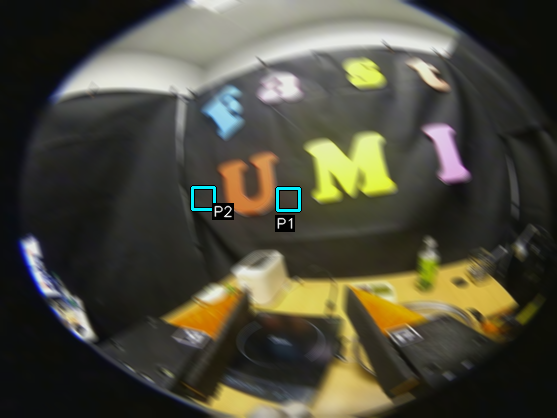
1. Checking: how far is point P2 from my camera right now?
0.913 m
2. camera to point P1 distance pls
0.772 m
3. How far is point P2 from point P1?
0.454 m
